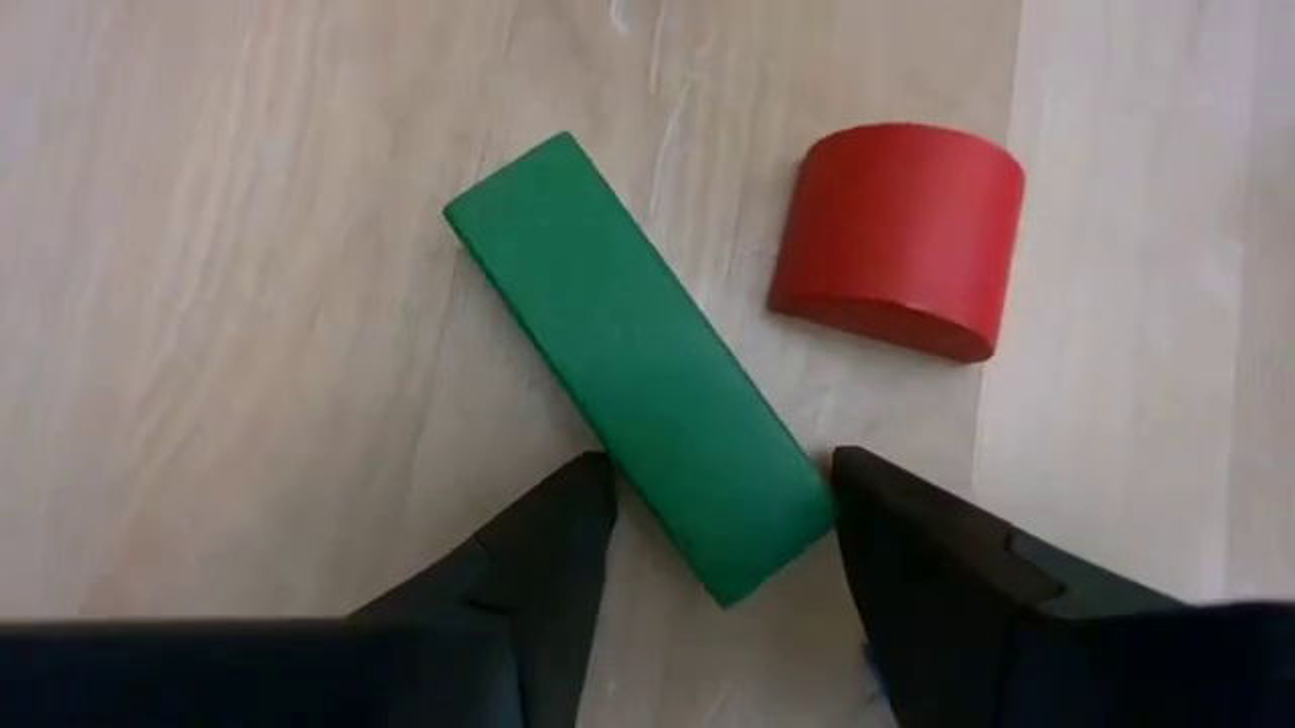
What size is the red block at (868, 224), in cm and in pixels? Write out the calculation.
Physical size ≈ 3.4 cm
Edge pixels: (791, 205), (1011, 259)
Apparent size = sqrt((1011 - 791)^2 + (259 - 205)^2) = 227 px
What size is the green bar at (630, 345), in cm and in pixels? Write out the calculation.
Physical size ≈ 7.0 cm
Edge pixels: (504, 169), (786, 562)
Apparent size = sqrt((786 - 504)^2 + (562 - 169)^2) = 484 px
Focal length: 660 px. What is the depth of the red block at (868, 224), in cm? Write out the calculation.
Distance from the camera = focal length * physical size / apparent size = 660 * 3.4 / 227 = 9.9 cm
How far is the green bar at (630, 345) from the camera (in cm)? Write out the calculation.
Distance from the camera = focal length * physical size / apparent size = 660 * 7.0 / 484 = 9.5 cm
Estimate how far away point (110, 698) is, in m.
0.037
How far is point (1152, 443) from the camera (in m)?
0.111
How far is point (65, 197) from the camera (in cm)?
10.6
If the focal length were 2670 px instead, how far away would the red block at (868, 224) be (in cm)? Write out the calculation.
Distance from the camera = focal length * physical size / apparent size = 2670 * 3.4 / 227 = 40.0 cm
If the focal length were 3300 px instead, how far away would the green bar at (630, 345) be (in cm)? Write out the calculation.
Distance from the camera = focal length * physical size / apparent size = 3300 * 7.0 / 484 = 47.7 cm
